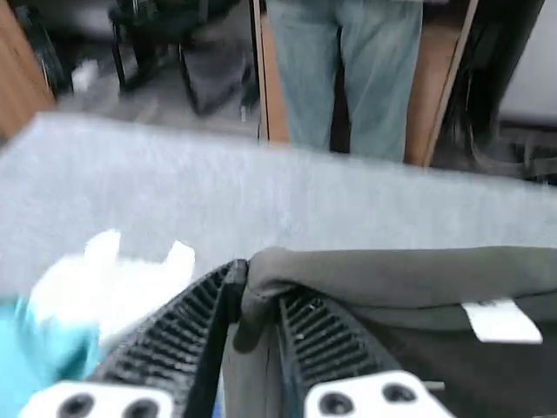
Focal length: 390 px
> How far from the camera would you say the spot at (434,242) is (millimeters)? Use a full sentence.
The spot at (434,242) sits 414 mm from the camera.
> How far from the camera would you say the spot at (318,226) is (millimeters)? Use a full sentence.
The spot at (318,226) sits 436 mm from the camera.
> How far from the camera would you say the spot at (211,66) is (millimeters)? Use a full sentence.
The spot at (211,66) sits 2182 mm from the camera.
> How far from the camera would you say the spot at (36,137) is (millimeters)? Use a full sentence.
The spot at (36,137) sits 594 mm from the camera.
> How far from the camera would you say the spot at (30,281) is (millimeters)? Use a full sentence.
The spot at (30,281) sits 398 mm from the camera.
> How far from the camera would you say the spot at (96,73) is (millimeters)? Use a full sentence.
The spot at (96,73) sits 2210 mm from the camera.
